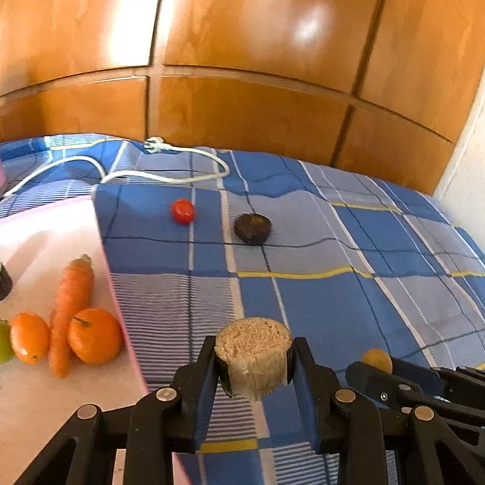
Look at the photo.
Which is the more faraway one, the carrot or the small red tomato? That's the small red tomato.
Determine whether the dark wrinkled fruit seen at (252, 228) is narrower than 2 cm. No
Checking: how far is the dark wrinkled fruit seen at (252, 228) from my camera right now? Around 28.0 cm.
